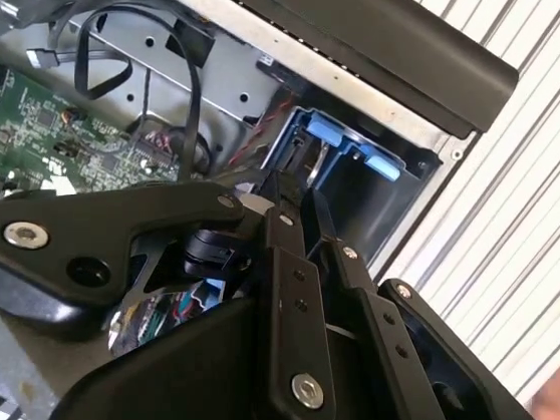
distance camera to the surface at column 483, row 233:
14.1 inches.
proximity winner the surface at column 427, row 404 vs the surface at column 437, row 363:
The surface at column 427, row 404.
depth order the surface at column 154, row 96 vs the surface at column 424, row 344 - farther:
The surface at column 154, row 96.
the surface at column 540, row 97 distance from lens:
12.8 inches.
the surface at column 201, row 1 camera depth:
6.1 inches.
